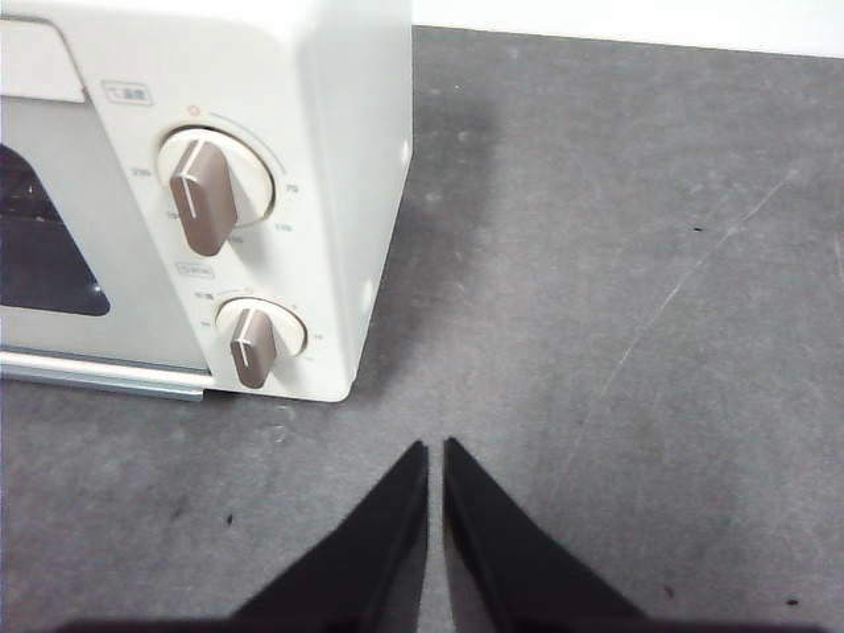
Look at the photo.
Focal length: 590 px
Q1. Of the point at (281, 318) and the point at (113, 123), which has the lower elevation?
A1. point at (281, 318)

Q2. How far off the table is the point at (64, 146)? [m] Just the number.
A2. 0.157

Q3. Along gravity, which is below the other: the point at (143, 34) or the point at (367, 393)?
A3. point at (367, 393)

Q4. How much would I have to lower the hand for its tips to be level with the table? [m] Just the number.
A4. 0.155

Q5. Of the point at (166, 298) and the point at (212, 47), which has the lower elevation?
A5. point at (166, 298)

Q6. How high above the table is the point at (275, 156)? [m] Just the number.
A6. 0.163

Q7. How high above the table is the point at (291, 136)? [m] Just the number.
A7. 0.170

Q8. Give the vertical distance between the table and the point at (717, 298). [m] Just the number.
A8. 0.000

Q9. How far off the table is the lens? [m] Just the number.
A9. 0.267

